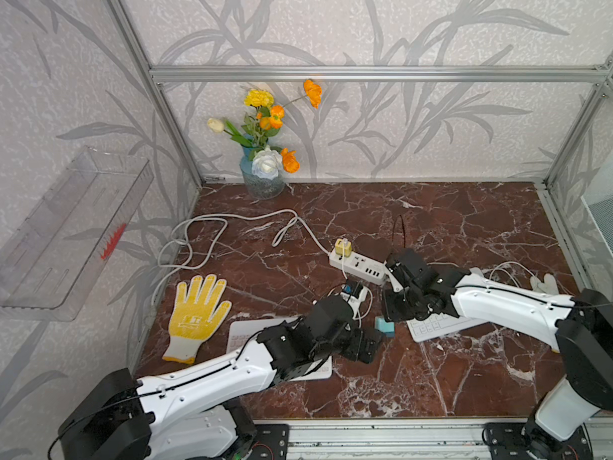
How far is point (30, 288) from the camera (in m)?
0.630
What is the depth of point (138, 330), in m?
0.943
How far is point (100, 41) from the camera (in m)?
0.810
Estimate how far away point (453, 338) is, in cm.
89.5
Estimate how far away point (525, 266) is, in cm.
101.6
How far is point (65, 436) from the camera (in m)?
0.438
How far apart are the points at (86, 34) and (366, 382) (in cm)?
95.8
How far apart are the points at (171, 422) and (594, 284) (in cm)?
107.1
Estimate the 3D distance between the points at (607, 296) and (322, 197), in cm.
86.6
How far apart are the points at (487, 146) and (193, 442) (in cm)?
106.9
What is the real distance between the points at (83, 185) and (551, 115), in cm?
120.5
